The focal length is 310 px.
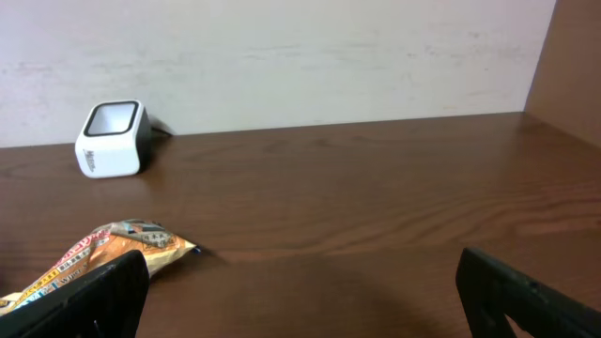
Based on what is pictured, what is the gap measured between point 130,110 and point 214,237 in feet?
0.942

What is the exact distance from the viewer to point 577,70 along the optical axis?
1.683 feet

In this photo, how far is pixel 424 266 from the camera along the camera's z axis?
300 mm

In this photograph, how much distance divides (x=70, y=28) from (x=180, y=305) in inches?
19.15

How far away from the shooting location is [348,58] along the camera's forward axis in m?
0.546

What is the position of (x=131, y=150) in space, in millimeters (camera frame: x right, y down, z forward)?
(-245, -25, 448)

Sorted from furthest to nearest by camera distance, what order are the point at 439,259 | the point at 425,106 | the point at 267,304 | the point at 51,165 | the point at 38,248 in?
the point at 425,106
the point at 51,165
the point at 38,248
the point at 439,259
the point at 267,304

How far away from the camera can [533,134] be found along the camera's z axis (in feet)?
1.762

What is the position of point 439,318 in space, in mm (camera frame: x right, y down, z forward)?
(118, 126, 253)

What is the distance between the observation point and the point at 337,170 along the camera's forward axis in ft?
1.509

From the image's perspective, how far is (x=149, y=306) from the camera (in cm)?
27.4

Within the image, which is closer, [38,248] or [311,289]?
[311,289]

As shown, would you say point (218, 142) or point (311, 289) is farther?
point (218, 142)

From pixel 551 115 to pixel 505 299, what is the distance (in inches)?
26.05

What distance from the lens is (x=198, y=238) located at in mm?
348

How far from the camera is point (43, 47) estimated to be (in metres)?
0.499

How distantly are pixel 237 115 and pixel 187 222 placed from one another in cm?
26.9
